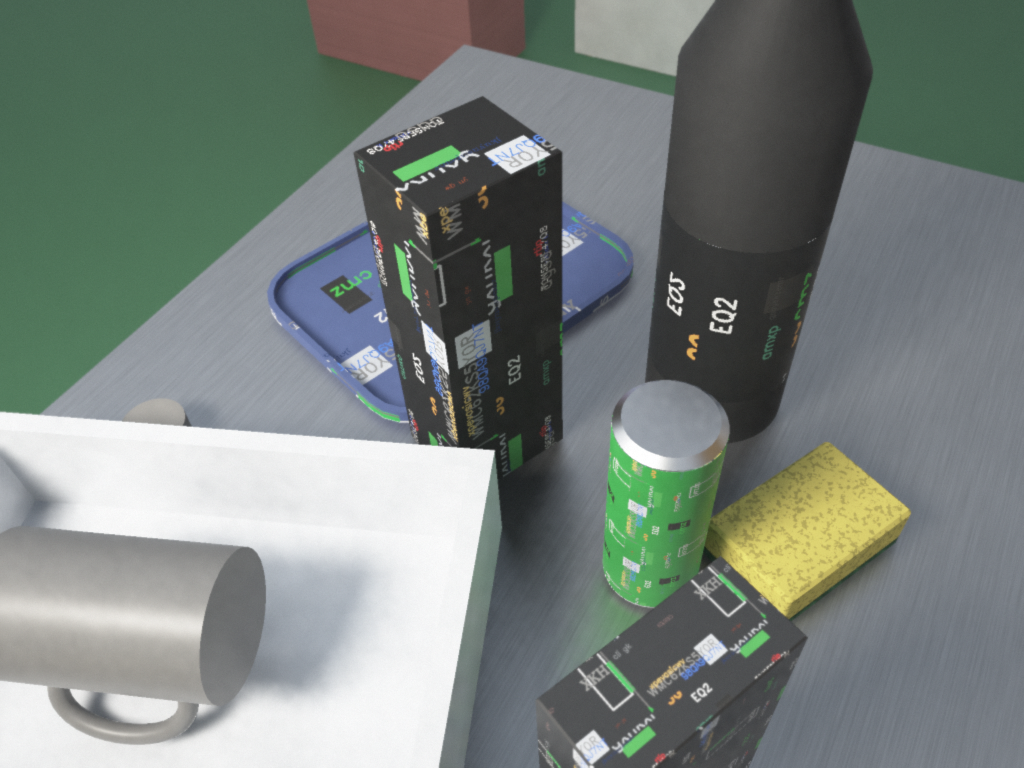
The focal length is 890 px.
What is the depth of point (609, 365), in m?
0.61
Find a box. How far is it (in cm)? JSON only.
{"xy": [472, 278], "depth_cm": 42.2}
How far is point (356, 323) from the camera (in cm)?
64.1
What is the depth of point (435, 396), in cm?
49.2
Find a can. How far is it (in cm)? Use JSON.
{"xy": [661, 487], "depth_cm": 40.0}
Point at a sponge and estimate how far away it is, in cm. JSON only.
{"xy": [807, 529], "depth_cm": 48.0}
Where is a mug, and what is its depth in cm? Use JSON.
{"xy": [128, 623], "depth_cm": 39.0}
